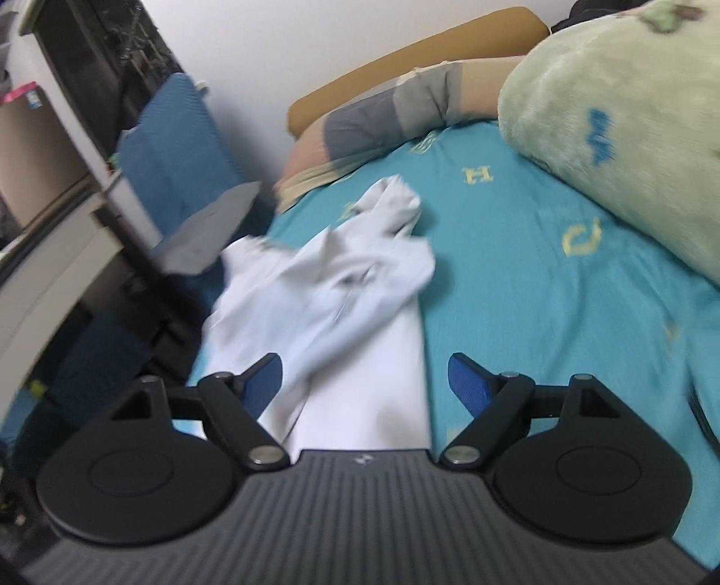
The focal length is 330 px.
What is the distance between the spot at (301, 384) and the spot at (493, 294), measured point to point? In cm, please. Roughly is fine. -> Around 18 cm, point to point.
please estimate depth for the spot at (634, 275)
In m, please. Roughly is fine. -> Around 0.21 m.
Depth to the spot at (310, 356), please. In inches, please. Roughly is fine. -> It's about 10 in away.
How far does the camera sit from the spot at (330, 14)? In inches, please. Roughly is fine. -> 31 in or so.
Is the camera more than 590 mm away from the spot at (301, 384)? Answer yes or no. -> no
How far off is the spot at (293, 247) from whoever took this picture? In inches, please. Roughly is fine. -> Around 21 in.
